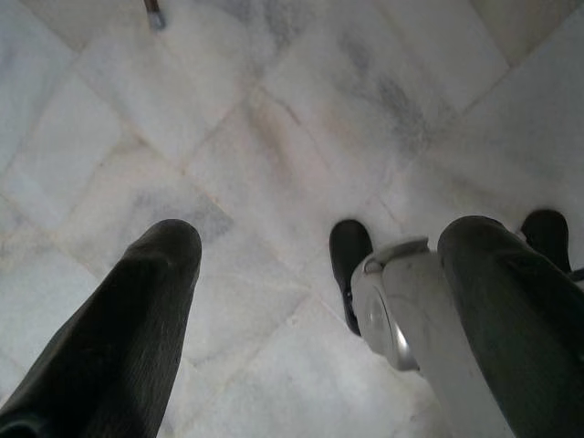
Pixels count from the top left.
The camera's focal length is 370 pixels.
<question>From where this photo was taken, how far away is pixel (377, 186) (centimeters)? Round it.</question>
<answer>60 cm</answer>
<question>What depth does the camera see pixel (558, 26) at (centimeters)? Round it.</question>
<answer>57 cm</answer>
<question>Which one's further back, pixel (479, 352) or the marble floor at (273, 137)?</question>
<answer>the marble floor at (273, 137)</answer>
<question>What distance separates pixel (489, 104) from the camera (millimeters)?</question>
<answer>580 mm</answer>
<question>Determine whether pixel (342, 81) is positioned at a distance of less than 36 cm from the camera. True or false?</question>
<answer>false</answer>
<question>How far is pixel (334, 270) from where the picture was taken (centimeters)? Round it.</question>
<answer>61 cm</answer>
